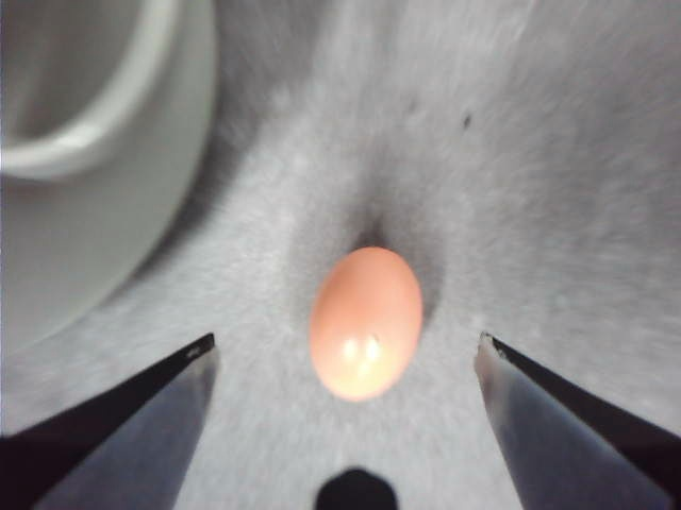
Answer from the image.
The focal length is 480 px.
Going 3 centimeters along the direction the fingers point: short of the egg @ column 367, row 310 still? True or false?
True

